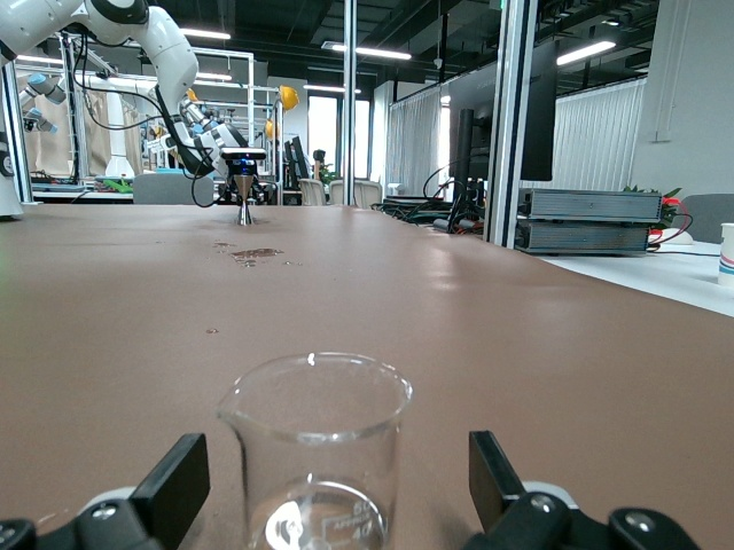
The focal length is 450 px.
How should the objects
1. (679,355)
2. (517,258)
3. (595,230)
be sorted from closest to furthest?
(679,355), (517,258), (595,230)

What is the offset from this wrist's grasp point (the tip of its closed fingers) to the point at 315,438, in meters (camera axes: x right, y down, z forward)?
(-0.013, 0.012, 0.032)

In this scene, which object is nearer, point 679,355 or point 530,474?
point 530,474

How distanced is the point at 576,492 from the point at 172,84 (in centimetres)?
122.5

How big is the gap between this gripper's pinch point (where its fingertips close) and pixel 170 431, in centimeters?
9.2

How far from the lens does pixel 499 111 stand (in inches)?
28.33

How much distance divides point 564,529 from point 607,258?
80.4 centimetres

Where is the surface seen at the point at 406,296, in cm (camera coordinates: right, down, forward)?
(3.8, 2.0, 45.7)

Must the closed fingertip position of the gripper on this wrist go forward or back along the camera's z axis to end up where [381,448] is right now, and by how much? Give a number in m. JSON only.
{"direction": "forward", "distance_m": 0.033}

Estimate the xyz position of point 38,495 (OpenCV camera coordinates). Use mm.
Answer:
(-121, 80, 161)

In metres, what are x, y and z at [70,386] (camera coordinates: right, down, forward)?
(-0.165, 0.061, 0.242)

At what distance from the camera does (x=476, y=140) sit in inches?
51.42

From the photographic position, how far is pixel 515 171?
71.9cm

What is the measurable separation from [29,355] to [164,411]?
0.132 meters

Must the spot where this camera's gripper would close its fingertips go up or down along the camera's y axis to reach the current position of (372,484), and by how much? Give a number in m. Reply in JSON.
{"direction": "down", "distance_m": 0.022}

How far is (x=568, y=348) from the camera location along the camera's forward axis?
32.3 centimetres

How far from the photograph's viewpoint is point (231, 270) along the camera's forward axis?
551 mm

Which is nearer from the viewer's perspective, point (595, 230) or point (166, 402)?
point (166, 402)

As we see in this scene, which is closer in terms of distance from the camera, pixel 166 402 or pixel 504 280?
pixel 166 402

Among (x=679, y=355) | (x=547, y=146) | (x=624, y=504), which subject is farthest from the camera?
(x=547, y=146)

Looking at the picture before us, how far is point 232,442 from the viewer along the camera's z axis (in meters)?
0.197

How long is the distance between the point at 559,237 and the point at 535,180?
337mm

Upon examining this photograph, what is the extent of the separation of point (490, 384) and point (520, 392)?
0.017 metres

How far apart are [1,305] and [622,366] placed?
498 millimetres

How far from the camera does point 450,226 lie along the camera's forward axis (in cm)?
105.8

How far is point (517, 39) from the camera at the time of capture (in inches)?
26.45

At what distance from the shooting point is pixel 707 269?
718 mm
